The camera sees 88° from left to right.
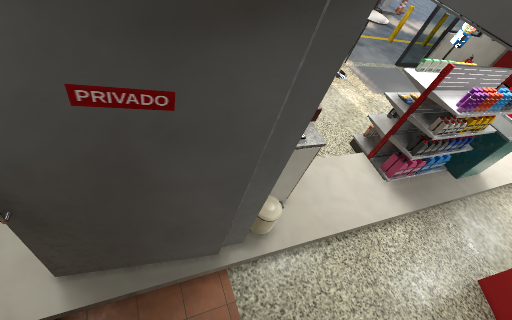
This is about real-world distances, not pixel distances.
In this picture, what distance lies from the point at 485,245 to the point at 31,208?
4.236m

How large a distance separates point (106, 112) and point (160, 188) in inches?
19.04

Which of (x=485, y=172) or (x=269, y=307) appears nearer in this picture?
(x=269, y=307)

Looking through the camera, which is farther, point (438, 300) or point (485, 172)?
point (485, 172)

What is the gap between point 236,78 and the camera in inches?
34.02

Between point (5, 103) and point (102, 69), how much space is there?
296 millimetres

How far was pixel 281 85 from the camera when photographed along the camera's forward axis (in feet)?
3.051

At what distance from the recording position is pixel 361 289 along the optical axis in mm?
2345

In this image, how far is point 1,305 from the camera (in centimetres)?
156.9

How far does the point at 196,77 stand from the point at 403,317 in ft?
8.601

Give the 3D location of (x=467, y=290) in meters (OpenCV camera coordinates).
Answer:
(2.110, 1.302, 2.638)

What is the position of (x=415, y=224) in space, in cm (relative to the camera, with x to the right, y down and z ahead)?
(182.5, 73.8, 302.6)

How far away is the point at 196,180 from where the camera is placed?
1255mm

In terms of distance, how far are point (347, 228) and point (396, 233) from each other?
0.681 metres

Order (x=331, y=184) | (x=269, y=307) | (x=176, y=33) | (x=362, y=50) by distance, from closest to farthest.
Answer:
(x=176, y=33), (x=269, y=307), (x=331, y=184), (x=362, y=50)

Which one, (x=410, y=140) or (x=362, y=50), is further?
(x=362, y=50)

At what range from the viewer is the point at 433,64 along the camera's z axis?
2.888 metres

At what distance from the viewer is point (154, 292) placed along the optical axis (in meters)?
1.908

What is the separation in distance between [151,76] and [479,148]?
405.3 cm

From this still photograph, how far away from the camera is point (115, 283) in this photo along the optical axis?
1794 mm

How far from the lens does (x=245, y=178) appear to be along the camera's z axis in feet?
4.399

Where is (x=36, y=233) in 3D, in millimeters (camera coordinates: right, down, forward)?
(-1069, 358, 1288)

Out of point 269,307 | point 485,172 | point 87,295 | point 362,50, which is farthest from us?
point 362,50
